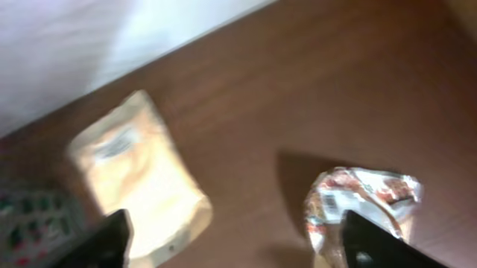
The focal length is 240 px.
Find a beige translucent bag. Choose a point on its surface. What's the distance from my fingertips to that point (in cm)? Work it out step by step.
Where the fingertips would meet: at (235, 222), depth ≈ 9.5 cm
Beige translucent bag: at (123, 153), depth ≈ 35.1 cm
Ahead = object depth - fingertip depth = 35.1 - 9.5 = 25.6 cm
Right of the fingertips ≈ -16.4 cm
Down from the fingertips ≈ -0.5 cm
Distance = sqrt(ahead^2 + right^2 + down^2) = sqrt(25.6^2 + (-16.4)^2 + (-0.5)^2) = 30.4 cm
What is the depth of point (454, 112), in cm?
32.4
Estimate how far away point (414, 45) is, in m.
0.347
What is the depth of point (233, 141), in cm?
35.2
